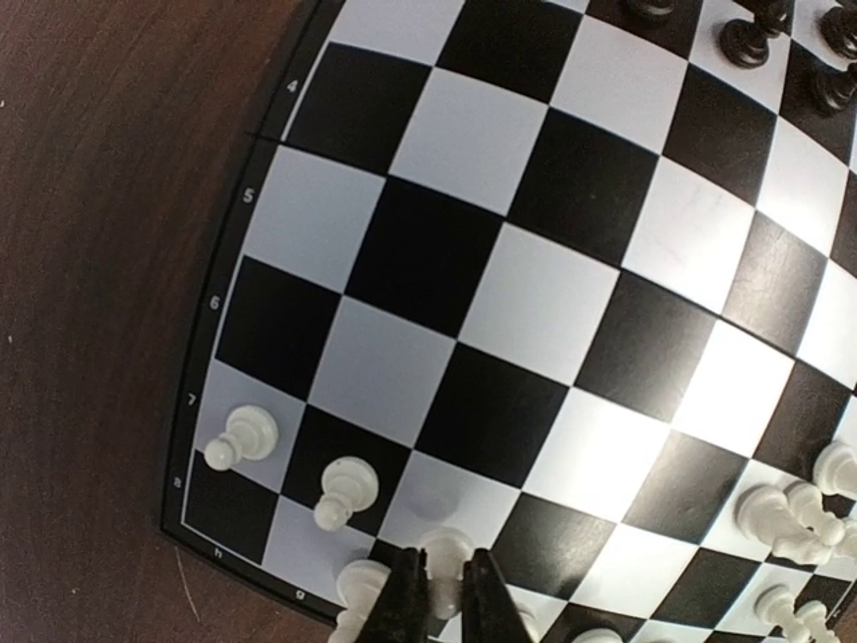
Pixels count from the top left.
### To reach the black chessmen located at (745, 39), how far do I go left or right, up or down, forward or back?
right: 8.1cm / up: 12.5cm / forward: 4.8cm

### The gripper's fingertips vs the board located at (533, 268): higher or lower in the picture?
lower

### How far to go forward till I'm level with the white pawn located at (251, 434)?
about 2.9cm

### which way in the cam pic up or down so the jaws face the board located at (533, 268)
up

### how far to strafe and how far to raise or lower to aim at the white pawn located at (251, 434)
left: 5.3cm / up: 1.5cm

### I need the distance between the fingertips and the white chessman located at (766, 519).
about 9.4cm

